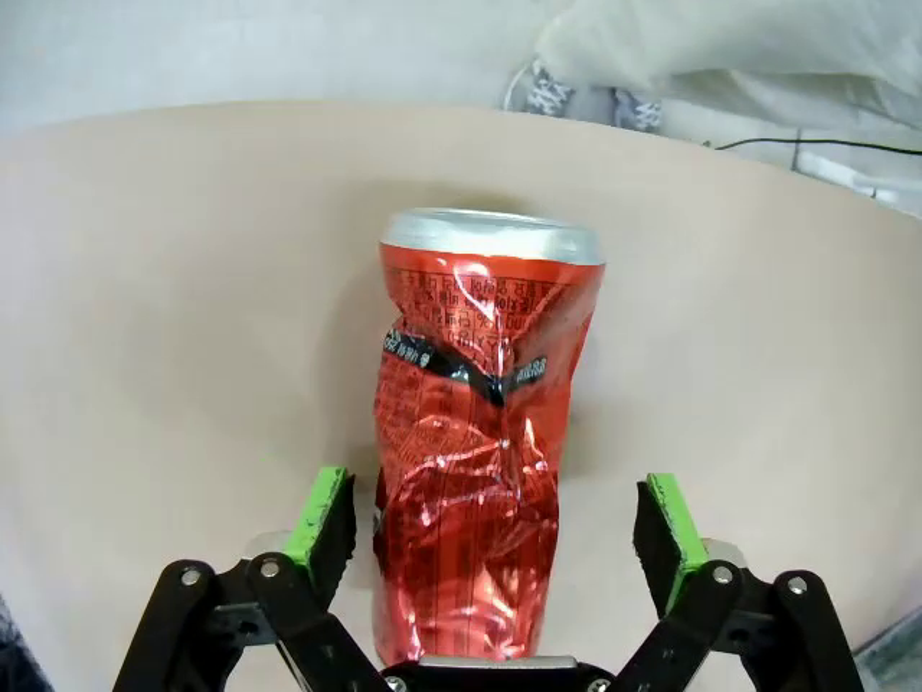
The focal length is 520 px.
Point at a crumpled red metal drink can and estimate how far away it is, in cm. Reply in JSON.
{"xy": [489, 361], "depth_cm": 10.3}
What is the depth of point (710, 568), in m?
0.09
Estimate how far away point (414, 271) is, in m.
0.10
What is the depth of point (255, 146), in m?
0.13
